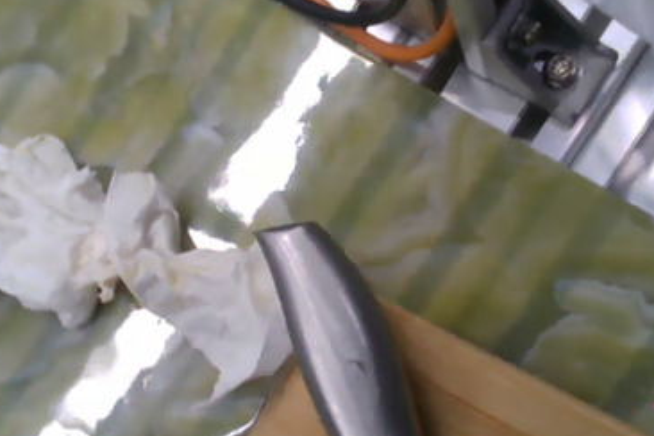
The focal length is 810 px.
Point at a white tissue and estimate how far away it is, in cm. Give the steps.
Pixel: (0, 220)
Endpoints: (67, 325), (116, 174)
Apparent size = sqrt((116 - 67)^2 + (325 - 174)^2) = 159 px
True size: about 6.4 cm
Depth = focal length * true size / apparent size = 810 * 6.4 / 159 = 32.6 cm
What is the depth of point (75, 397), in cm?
32.7
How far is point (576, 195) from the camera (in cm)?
28.8
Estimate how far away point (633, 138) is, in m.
0.287
